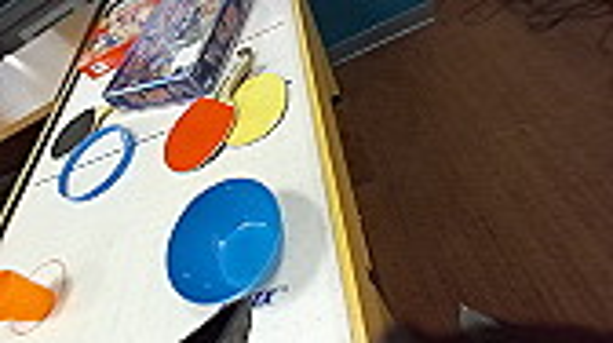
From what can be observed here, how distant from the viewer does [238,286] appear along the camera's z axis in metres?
0.407

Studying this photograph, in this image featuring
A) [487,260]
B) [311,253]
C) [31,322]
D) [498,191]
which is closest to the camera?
[311,253]

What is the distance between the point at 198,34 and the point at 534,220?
1.059m

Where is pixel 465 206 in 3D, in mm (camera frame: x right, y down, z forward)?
(533, 117, 1103)

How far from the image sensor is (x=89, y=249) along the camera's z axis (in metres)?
0.565

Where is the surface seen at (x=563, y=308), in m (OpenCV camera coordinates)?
(0.669, 0.356, 0.853)

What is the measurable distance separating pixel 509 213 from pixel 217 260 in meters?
0.962

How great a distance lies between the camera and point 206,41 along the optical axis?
659 millimetres

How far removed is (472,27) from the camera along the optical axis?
1.505 m

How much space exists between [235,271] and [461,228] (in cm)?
88.1

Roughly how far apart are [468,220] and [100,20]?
5.540 feet

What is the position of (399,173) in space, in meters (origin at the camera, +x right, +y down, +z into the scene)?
(0.363, 0.008, 1.277)

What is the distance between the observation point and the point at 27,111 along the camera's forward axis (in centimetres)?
112.5

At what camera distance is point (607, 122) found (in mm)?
1046

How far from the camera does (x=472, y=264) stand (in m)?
0.997

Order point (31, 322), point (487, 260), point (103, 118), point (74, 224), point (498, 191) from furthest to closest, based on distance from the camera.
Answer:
point (498, 191)
point (487, 260)
point (103, 118)
point (74, 224)
point (31, 322)

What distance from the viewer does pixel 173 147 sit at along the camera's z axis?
615mm

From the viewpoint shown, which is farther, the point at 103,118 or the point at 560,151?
the point at 560,151

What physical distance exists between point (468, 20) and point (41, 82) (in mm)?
1812

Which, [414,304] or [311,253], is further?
[414,304]

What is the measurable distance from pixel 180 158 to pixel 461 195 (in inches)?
36.77

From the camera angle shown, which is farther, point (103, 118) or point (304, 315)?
point (103, 118)

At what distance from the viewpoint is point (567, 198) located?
0.984m
